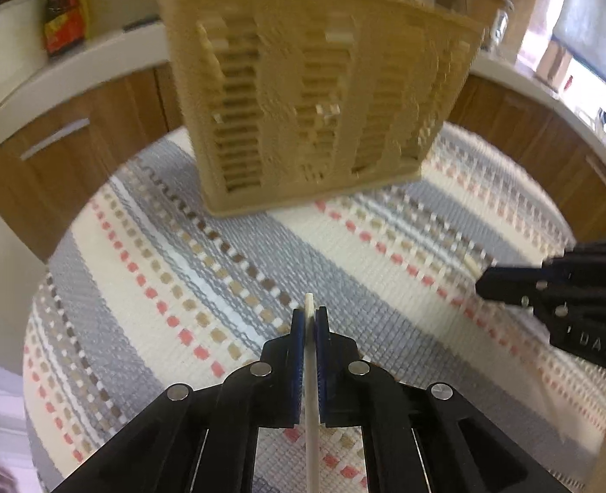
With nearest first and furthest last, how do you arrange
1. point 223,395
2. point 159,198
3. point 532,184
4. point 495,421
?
1. point 223,395
2. point 495,421
3. point 159,198
4. point 532,184

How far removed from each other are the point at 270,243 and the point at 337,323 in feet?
0.213

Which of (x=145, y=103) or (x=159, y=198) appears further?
(x=145, y=103)

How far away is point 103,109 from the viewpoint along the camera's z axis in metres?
0.239

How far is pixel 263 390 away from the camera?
6.9 centimetres

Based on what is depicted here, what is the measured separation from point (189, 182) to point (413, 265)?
0.178 meters

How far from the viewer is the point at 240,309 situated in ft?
0.474

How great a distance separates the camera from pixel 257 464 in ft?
0.325

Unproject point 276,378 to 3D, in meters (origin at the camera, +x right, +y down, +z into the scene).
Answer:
(-0.008, 0.039, 0.072)

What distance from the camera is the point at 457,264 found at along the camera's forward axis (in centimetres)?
17.0

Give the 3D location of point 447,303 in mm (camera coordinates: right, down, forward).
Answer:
(94, 37, 154)

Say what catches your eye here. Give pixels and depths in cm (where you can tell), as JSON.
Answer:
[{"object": "beige slotted utensil basket", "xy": [311, 108], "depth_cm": 12.5}, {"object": "white countertop", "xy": [95, 58]}, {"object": "striped woven cloth", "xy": [173, 276], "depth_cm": 15.1}]

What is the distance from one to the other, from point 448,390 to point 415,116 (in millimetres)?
161

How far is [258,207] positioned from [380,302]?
0.101 metres

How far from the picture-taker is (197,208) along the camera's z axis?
0.180m

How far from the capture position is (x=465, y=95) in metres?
0.418

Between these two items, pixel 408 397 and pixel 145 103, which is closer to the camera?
pixel 408 397

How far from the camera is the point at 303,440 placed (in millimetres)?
108
